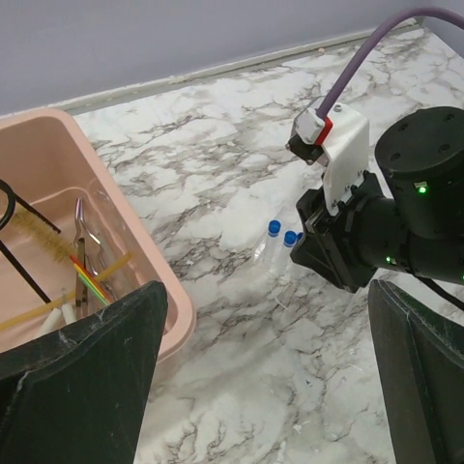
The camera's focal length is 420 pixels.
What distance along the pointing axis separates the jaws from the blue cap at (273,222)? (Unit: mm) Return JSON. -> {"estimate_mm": 217}
